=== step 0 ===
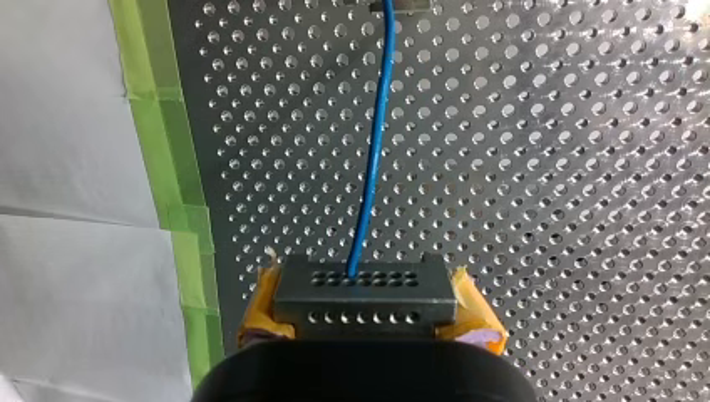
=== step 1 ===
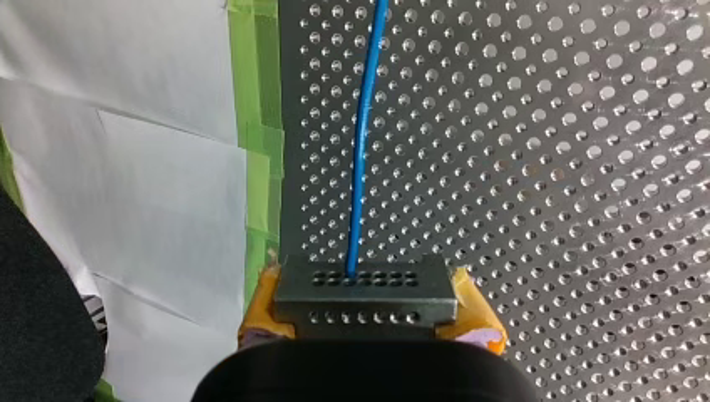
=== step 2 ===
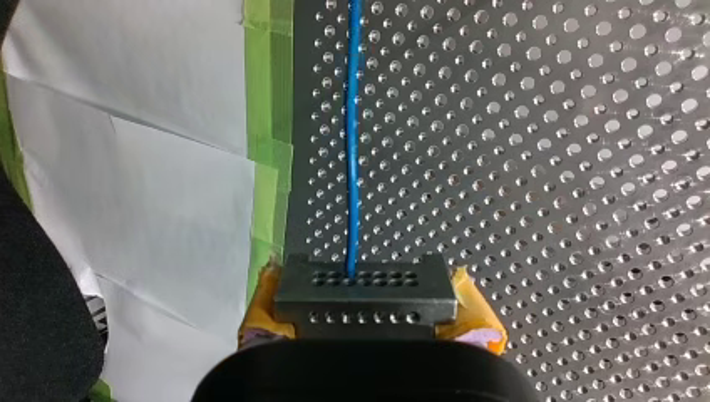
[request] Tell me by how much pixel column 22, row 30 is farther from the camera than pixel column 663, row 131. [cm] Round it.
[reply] 26 centimetres.
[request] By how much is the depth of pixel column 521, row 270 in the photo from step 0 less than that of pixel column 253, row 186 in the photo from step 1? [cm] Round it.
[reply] 8 centimetres.
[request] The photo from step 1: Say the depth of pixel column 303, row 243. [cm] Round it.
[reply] 49 centimetres.
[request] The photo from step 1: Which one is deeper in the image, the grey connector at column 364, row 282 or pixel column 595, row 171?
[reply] Pixel column 595, row 171.
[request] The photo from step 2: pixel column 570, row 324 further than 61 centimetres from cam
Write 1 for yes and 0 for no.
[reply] 0
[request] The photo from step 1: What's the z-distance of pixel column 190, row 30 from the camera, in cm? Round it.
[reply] 46 centimetres.
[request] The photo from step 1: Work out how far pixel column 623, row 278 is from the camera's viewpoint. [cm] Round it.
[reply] 37 centimetres.
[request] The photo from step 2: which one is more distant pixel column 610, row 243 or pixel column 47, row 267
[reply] Pixel column 47, row 267.
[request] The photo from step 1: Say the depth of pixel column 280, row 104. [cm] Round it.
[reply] 44 centimetres.
